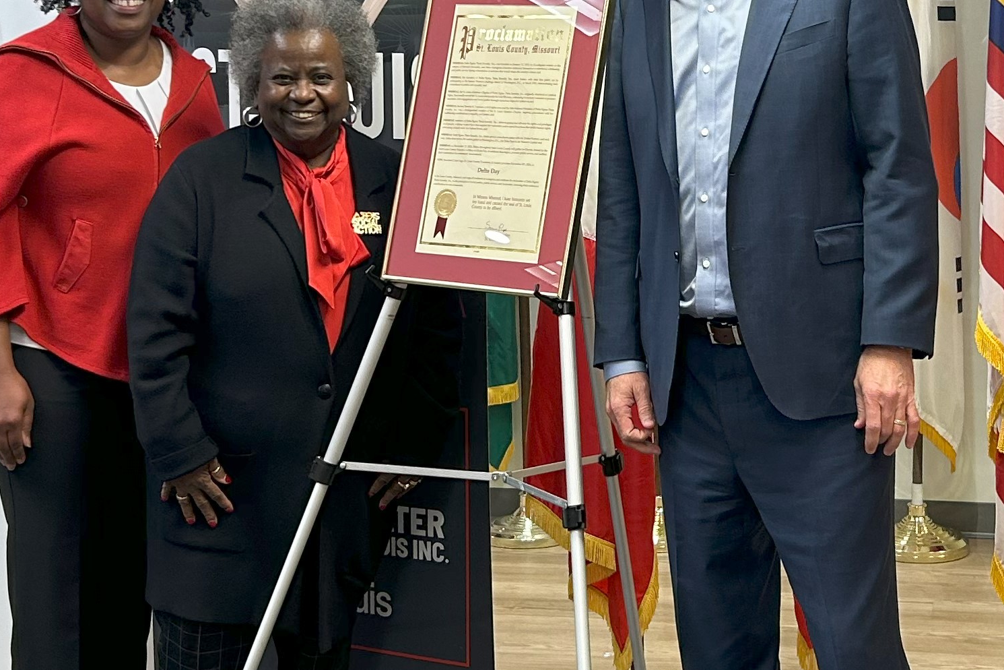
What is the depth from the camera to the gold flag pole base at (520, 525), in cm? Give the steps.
Edges: (491, 537), (550, 537)
True size across the view ≈ 12.9 cm
Apparent size = 550 − 491 = 59 px
Focal length ≈ 1400 px
Distance = focal length × true size ÷ apparent size = 1400 × 12.9 ÷ 59 = 306.1 cm
